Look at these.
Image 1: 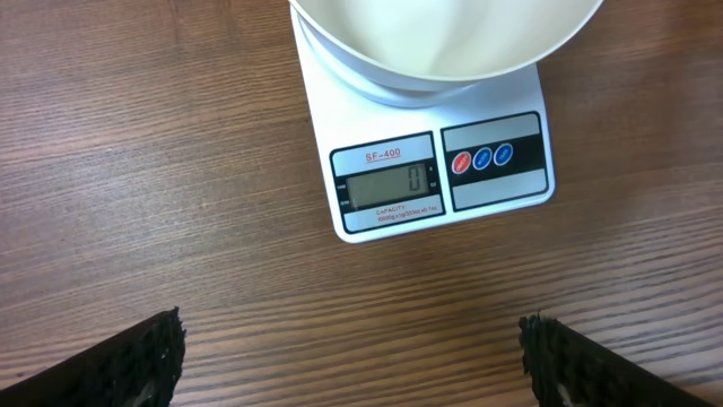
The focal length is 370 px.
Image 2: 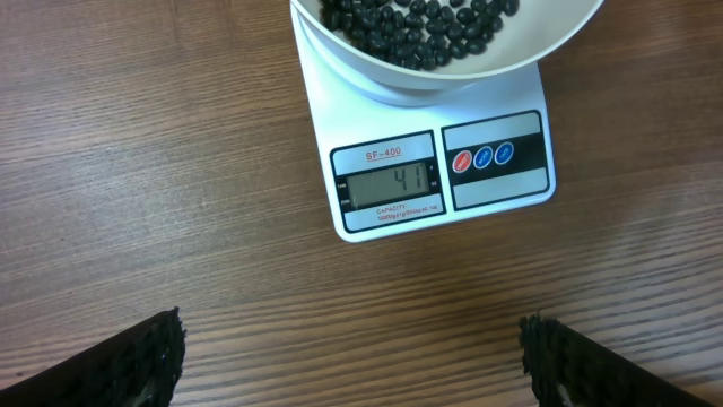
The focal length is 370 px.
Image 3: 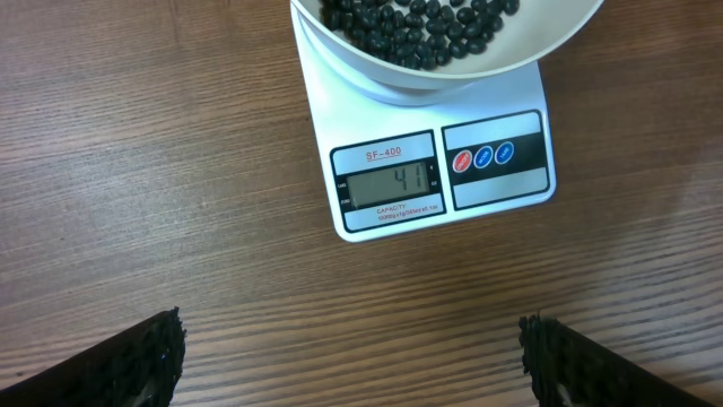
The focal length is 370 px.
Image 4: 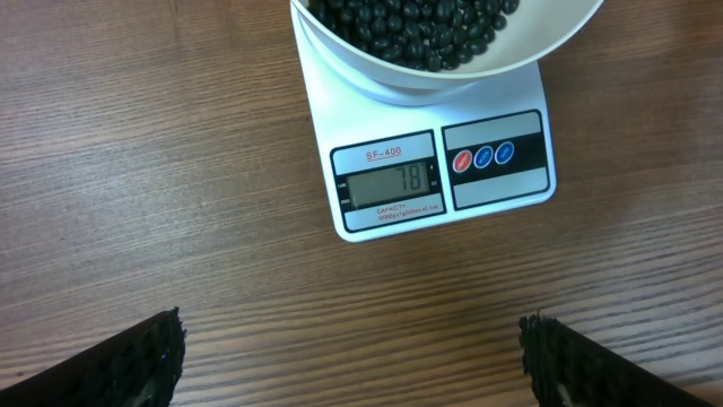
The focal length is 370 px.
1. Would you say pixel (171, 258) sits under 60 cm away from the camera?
yes
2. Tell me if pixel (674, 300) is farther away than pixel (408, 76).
yes
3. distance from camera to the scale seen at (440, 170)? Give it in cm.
approximately 23.8 cm
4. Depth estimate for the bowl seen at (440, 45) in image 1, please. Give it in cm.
approximately 21.9 cm
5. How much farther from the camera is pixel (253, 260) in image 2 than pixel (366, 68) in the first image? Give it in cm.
8.6 cm
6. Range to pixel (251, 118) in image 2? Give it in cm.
approximately 25.0 cm
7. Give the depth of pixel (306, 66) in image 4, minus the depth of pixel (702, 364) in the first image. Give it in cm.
-4.0 cm
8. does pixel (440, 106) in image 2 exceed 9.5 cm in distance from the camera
yes
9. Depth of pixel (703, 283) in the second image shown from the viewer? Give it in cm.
approximately 26.9 cm
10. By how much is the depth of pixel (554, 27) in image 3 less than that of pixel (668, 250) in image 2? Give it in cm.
9.4 cm
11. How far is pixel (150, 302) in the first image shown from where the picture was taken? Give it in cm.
approximately 24.6 cm
